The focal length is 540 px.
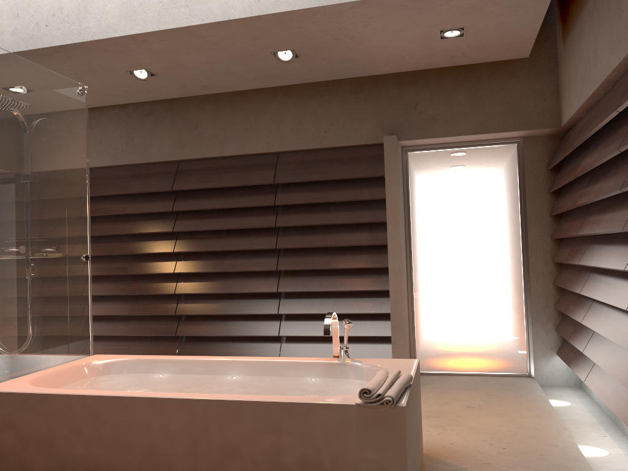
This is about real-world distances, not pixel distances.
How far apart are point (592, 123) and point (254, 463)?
2644 millimetres

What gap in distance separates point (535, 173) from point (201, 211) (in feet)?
9.62

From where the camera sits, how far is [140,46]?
3623mm

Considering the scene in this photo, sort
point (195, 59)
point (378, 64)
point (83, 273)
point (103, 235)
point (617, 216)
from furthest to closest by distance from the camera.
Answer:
point (103, 235) → point (378, 64) → point (195, 59) → point (83, 273) → point (617, 216)

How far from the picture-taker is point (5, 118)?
282cm

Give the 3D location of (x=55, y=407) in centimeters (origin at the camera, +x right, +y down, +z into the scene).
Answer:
(-115, 77, 243)

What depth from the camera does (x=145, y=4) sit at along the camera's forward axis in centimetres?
340

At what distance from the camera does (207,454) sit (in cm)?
224

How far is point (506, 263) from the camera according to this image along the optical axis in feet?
15.1

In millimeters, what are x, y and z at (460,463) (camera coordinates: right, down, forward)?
(743, 1153, 2751)

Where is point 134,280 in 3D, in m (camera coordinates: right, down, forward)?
(-1.70, 0.42, 5.13)

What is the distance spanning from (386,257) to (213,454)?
2599 mm

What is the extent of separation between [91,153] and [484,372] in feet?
13.6

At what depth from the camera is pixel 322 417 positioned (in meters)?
2.12

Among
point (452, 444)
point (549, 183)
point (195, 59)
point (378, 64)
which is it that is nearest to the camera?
point (452, 444)

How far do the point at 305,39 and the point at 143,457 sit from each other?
2662 mm

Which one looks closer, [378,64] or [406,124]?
[378,64]

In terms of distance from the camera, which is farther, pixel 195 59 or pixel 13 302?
pixel 195 59

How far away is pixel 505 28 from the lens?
3.53 meters

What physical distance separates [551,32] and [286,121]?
7.37 ft

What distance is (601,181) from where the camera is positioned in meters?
3.09

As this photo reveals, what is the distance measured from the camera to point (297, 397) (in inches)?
87.0
